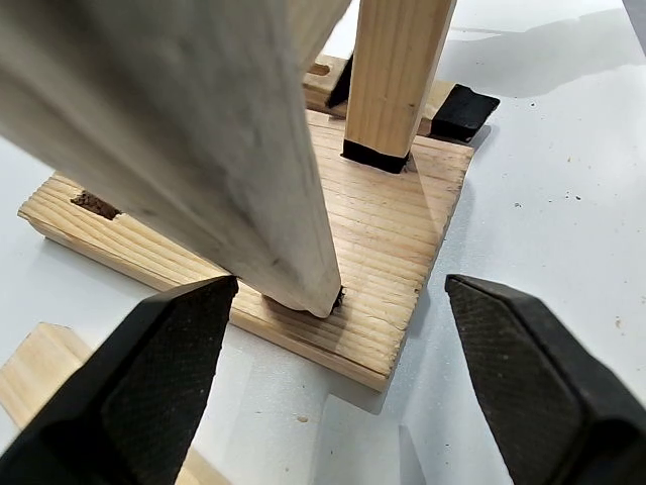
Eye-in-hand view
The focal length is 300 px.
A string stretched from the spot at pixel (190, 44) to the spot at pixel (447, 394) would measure 5.9 in.
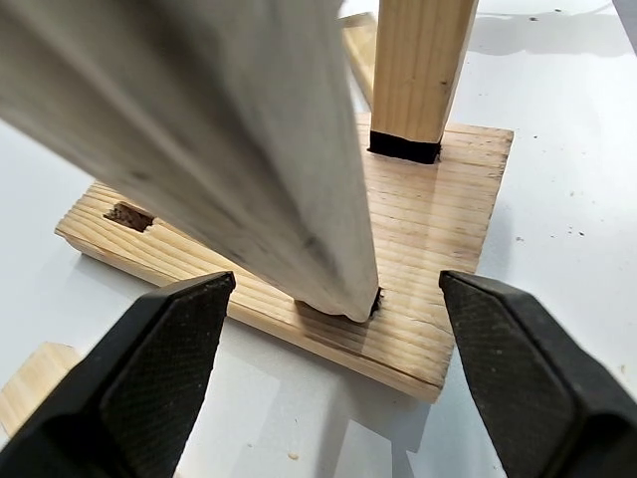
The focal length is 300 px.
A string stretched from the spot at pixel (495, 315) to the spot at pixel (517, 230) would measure 5.5 in.
